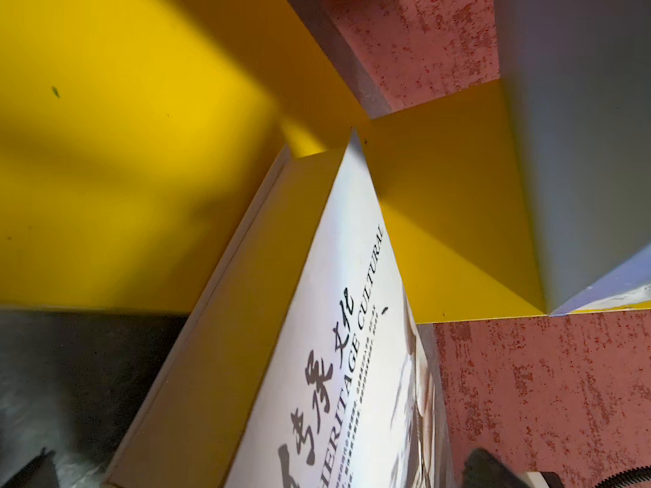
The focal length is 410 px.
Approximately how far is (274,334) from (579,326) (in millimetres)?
663

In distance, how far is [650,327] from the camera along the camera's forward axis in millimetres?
633

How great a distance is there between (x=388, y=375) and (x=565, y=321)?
0.548 metres

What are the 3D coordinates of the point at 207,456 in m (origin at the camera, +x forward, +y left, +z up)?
(0.100, 0.030, -0.050)

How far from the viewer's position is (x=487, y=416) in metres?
0.696

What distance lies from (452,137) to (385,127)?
0.066m

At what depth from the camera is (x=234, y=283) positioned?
149 mm

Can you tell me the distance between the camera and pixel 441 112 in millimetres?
409

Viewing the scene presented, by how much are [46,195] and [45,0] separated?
54 millimetres

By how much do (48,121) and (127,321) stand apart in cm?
6.4

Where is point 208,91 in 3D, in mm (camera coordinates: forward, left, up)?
(173, 53, 63)

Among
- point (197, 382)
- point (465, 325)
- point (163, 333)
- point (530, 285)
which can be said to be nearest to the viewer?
point (197, 382)

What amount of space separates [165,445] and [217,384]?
20 mm

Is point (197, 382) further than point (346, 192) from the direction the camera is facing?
No

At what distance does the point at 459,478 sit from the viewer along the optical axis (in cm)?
68.8

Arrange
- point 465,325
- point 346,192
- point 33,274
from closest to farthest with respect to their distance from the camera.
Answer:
point 33,274
point 346,192
point 465,325

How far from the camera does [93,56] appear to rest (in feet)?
0.388

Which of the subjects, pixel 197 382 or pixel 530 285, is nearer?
pixel 197 382

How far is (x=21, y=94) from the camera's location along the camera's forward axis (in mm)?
96

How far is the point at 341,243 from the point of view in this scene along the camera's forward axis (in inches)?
6.95

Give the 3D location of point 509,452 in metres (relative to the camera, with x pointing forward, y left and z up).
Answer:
(0.680, -0.273, -0.299)

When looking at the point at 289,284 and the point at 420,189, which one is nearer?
the point at 289,284

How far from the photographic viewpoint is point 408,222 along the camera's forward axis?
410 millimetres
